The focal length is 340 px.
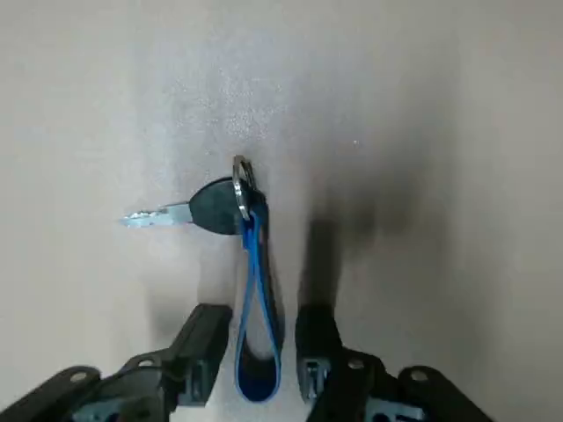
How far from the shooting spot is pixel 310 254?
0.164 m

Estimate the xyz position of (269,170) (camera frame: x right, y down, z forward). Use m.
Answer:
(-0.007, -0.020, 0.158)

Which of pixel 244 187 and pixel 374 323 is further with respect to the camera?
pixel 374 323

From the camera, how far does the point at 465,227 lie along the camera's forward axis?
163 mm

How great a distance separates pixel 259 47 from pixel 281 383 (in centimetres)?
16.4

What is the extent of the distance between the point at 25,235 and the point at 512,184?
9.24 inches

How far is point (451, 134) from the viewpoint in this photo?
156 mm

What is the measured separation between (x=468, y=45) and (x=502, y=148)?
49mm

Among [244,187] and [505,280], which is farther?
[505,280]

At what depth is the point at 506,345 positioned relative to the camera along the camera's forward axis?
0.568ft

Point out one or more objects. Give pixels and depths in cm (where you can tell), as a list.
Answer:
- key (215, 207): 15.2 cm
- metal ring (242, 188)

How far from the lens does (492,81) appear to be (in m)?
0.153

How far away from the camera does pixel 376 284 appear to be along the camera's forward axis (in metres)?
0.167

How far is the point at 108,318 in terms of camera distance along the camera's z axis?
0.169 m

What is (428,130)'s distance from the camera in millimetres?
156

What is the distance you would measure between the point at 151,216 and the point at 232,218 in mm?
39

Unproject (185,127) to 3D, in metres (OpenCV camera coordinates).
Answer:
(-0.045, -0.040, 0.155)
